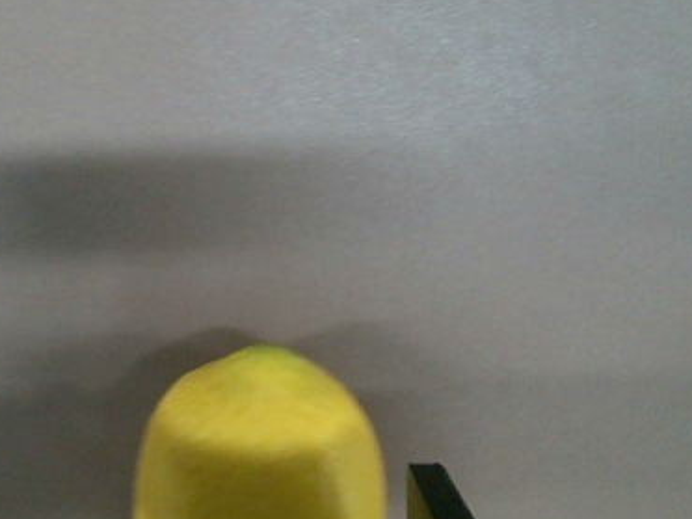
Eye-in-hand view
Lining the jaws up with the lemon at x=259, y=499 requires a translation of 0.014 m to the right and 0.005 m down.
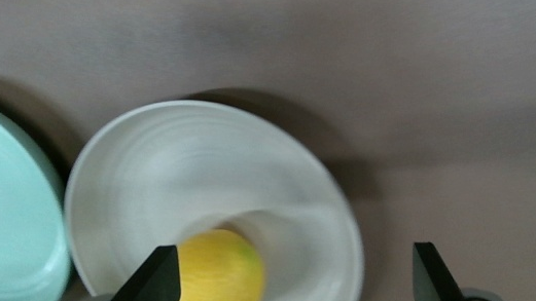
Lining the jaws up with the lemon at x=221, y=267 requires a translation of 0.048 m to the left and 0.043 m down.
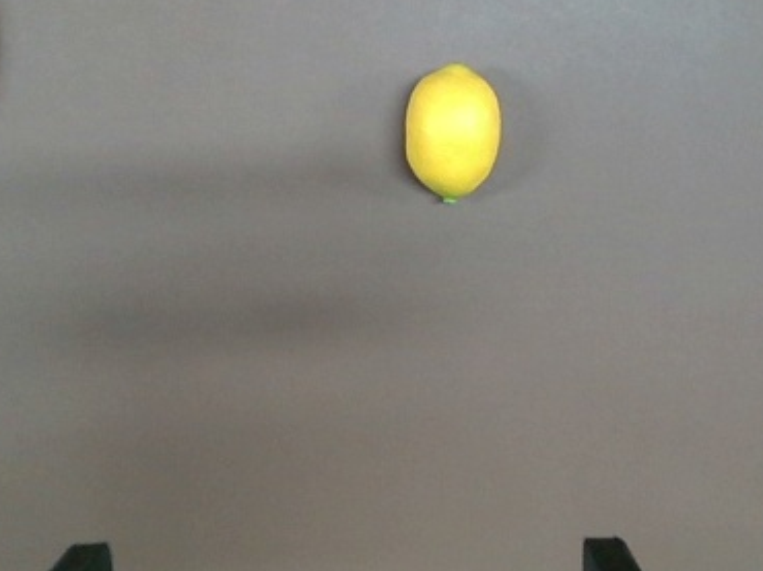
Lining the jaws up with the lemon at x=454, y=124 requires a translation of 0.047 m to the right and 0.105 m up.
